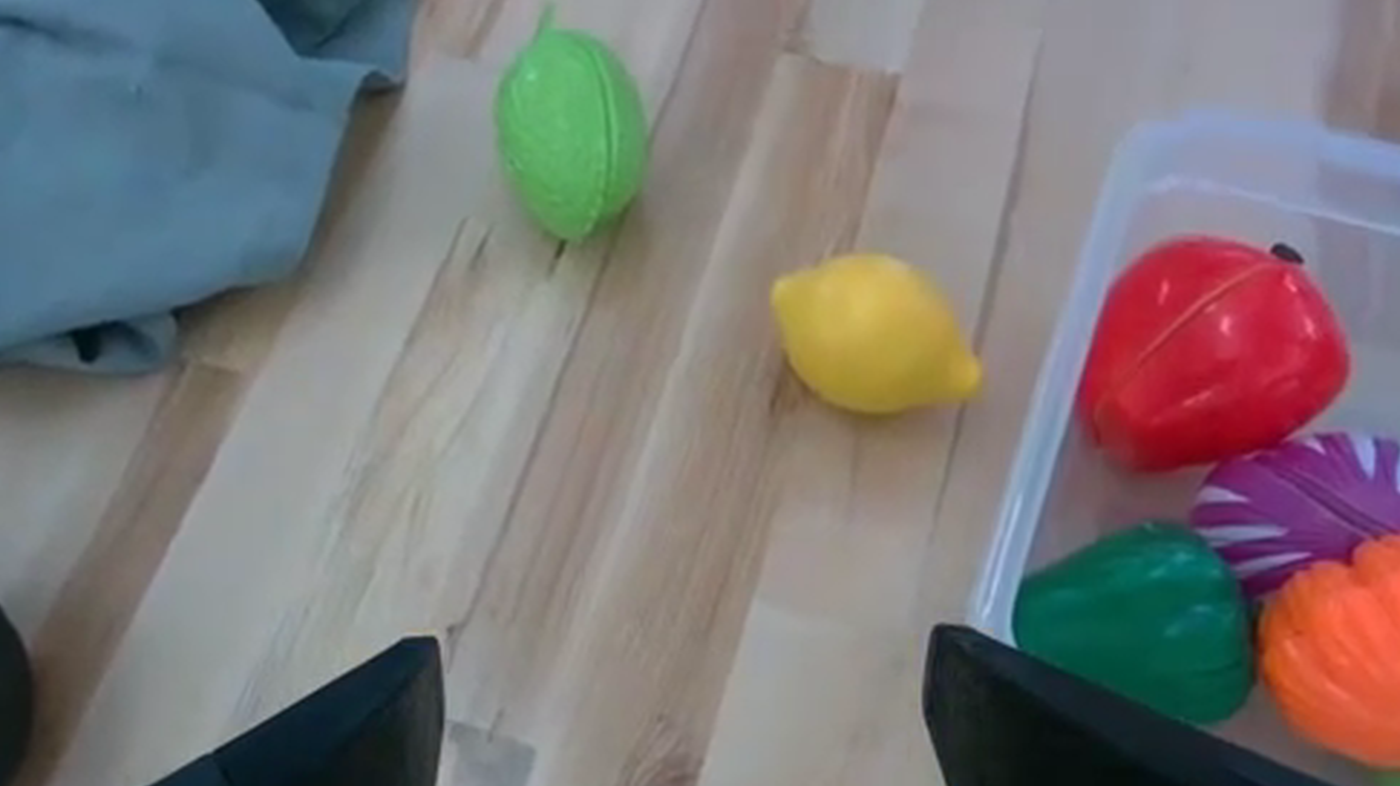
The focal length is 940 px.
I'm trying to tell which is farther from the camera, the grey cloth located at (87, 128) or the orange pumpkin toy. That would be the grey cloth.
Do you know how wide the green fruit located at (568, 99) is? It measures about 5.5 cm.
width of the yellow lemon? Roughly 4.4 cm.
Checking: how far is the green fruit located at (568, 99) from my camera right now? I'd say 28.3 cm.
